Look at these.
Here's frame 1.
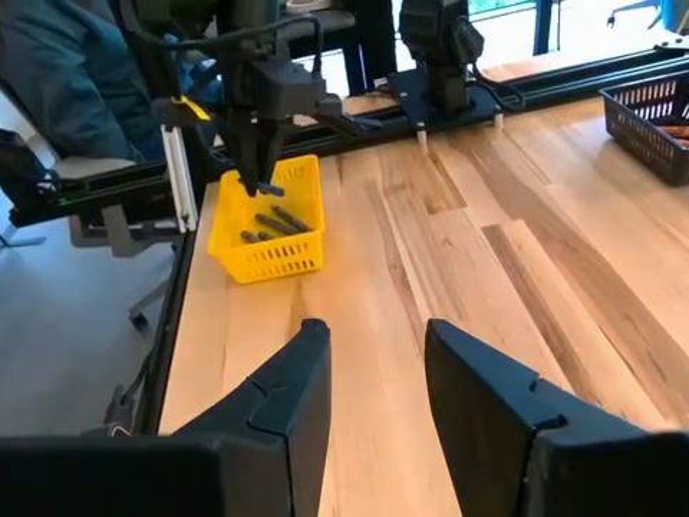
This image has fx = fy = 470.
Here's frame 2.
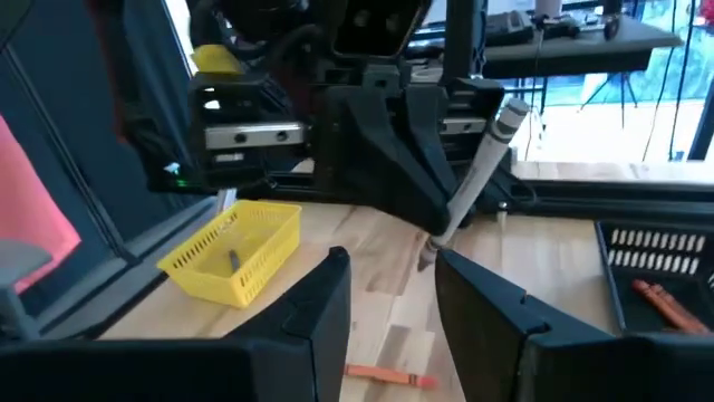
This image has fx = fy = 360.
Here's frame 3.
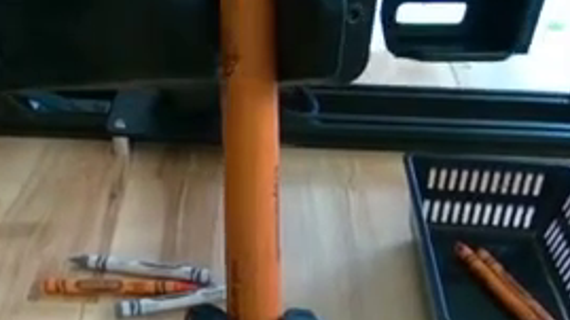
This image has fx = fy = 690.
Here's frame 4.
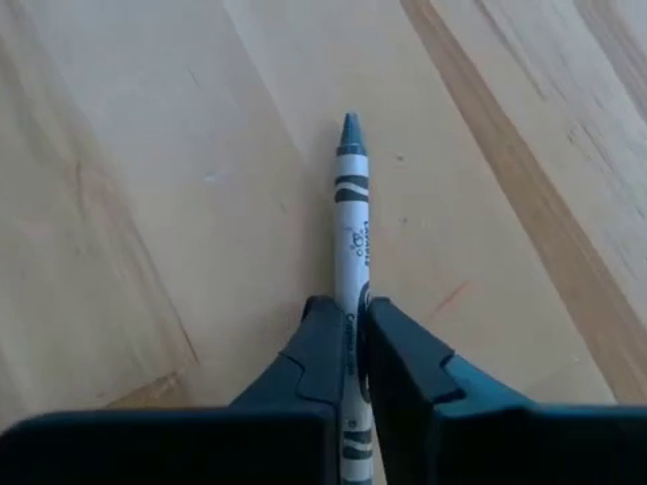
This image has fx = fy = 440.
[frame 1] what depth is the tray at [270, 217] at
About 54.9 cm

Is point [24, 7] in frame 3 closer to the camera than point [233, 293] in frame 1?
Yes

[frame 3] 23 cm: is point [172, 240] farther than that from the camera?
Yes

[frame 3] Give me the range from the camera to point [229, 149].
About 10.2 cm

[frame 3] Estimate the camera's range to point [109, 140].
About 55.0 cm

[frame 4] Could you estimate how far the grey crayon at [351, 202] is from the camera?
About 10.5 cm

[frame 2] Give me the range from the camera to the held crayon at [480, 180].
About 13.0 cm

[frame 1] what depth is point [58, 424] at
About 141.0 cm

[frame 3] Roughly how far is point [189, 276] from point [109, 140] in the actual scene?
About 17.5 cm

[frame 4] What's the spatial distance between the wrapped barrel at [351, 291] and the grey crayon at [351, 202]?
About 2.1 cm

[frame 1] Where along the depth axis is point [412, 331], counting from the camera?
About 39.9 cm

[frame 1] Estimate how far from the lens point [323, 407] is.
About 8.4 cm

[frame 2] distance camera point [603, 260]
About 35.4 cm

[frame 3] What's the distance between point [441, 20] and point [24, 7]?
About 11.8 cm

